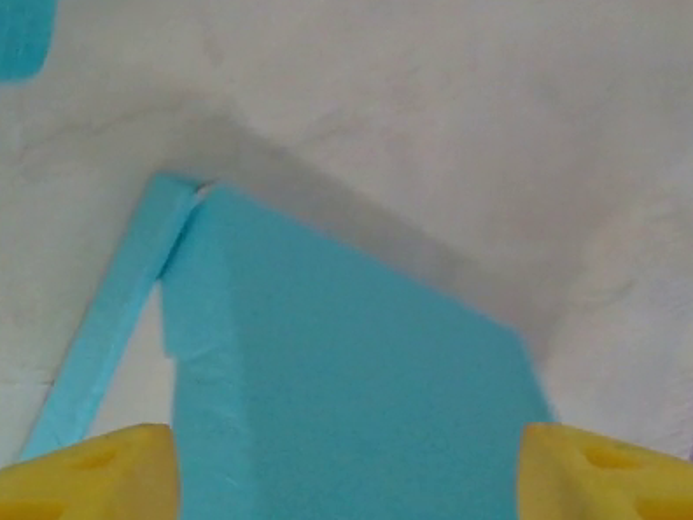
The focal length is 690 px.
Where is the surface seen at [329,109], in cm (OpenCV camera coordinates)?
(-0.6, -5.7, 25.7)

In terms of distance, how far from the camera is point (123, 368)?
0.764 feet

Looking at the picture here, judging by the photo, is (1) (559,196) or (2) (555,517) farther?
(1) (559,196)

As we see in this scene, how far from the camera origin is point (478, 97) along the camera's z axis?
1.018 ft

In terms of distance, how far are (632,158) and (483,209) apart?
0.466 feet

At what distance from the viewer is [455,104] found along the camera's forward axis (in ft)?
0.991

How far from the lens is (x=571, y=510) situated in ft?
0.248

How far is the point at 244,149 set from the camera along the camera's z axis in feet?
0.781

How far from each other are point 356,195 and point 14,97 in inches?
5.30

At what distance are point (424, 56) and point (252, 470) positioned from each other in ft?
0.607

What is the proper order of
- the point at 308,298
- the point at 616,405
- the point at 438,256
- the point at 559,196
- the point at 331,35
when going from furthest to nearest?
the point at 616,405 > the point at 559,196 > the point at 438,256 > the point at 331,35 > the point at 308,298

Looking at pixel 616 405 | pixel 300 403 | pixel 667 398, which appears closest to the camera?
pixel 300 403

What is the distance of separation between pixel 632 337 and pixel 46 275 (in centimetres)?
40.9

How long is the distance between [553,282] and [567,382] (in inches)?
3.17

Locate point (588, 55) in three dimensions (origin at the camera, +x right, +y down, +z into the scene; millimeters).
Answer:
(129, -109, 359)

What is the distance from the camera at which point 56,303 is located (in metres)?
0.211

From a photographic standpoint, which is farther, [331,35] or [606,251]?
[606,251]

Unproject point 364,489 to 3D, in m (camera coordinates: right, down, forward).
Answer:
(0.005, 0.061, 0.191)

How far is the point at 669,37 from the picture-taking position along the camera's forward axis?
1.344 ft

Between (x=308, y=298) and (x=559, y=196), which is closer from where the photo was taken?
(x=308, y=298)

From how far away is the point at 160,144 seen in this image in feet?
0.712

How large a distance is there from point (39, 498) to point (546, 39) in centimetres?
31.9

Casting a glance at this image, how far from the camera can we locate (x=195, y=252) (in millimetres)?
213
